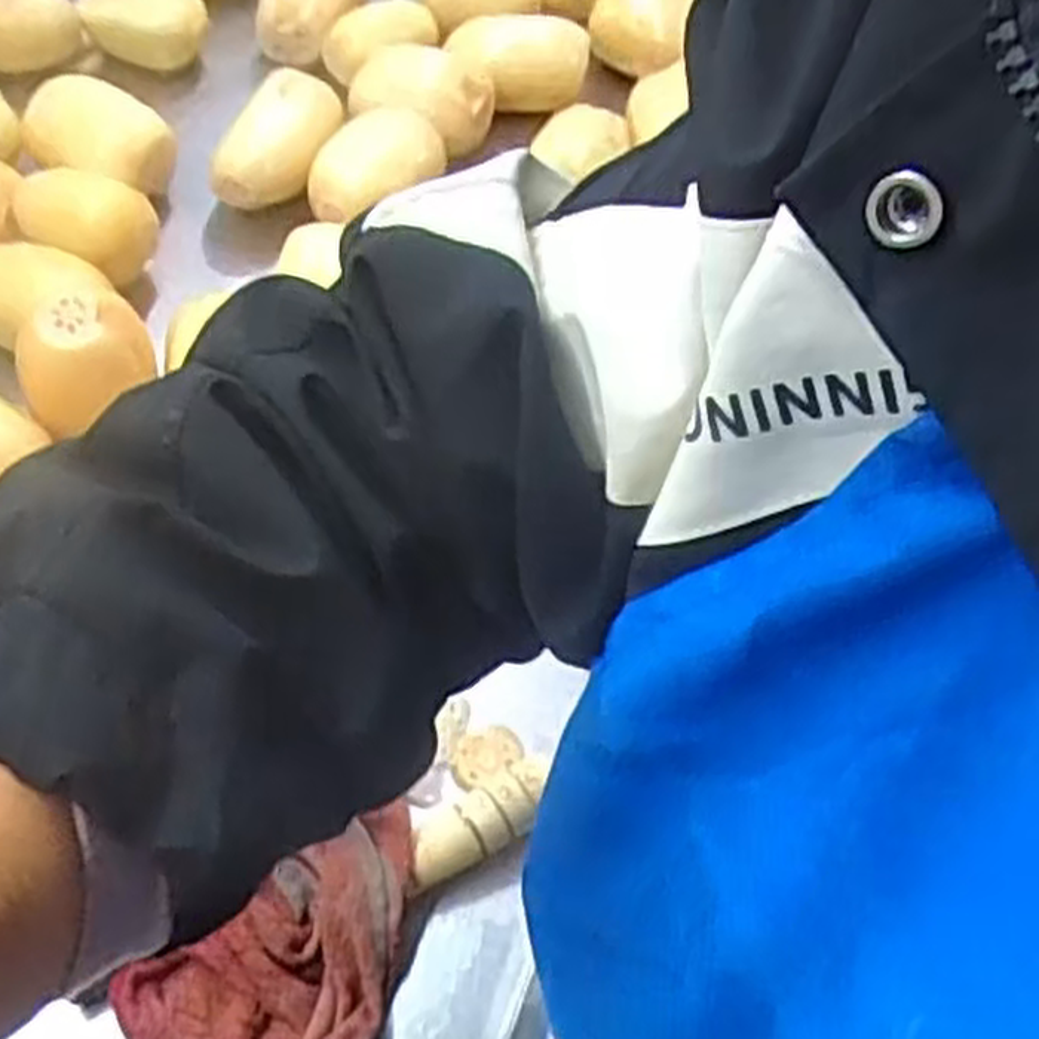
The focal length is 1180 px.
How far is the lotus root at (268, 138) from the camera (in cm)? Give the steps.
Opposite edges: (313, 76), (237, 209)
Real size: about 9.5 cm
Size in the image = sqrt((313 - 237)^2 + (209 - 76)^2) = 153 px
Distance = focal length * real size / size in the image = 1180 * 9.5 / 153 = 73.3 cm
